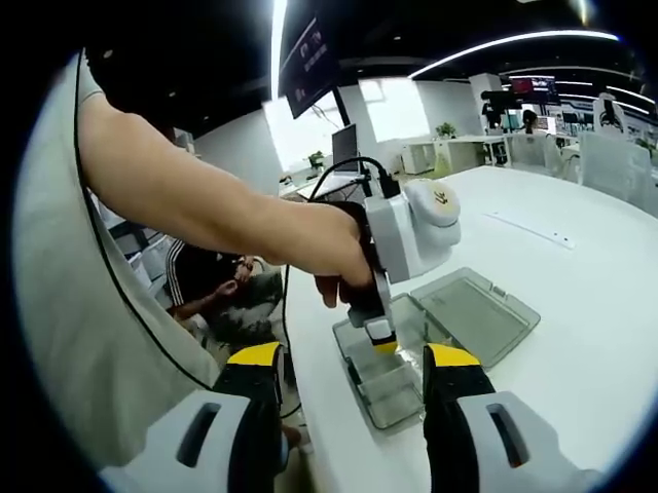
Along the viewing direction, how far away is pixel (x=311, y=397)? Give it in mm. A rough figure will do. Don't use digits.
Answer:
Two hundred thirty-one millimetres.
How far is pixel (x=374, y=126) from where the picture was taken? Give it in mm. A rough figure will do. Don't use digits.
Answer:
Four thousand two hundred forty-two millimetres.
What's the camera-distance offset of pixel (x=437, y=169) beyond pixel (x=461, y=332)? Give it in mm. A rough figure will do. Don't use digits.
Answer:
Three thousand five hundred nine millimetres.
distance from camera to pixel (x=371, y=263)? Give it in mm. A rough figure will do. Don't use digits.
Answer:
One hundred seventy-three millimetres.
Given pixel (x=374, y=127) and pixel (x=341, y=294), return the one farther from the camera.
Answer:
Pixel (x=374, y=127).
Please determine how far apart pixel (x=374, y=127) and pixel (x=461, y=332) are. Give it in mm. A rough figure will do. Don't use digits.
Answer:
Four thousand nine hundred thirty-nine millimetres.
